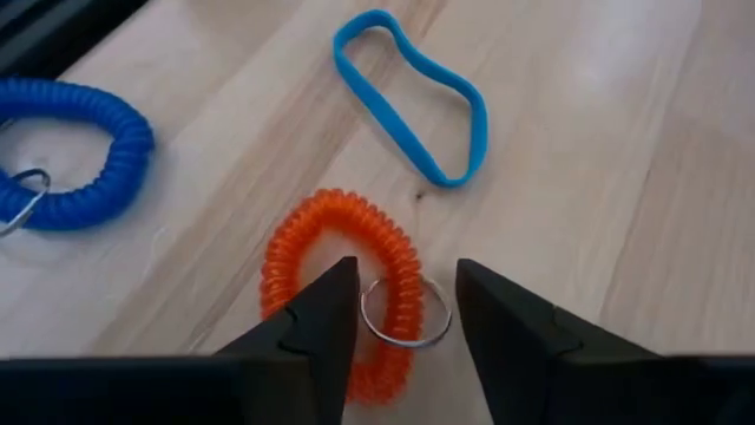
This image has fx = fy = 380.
**Let me know the depth of the orange coil at (405, 302). In millimetres, please.**
93

**Measure how far the blue coil at (71, 155) is from the gripper's fingertips. In millimetres, please.**
100

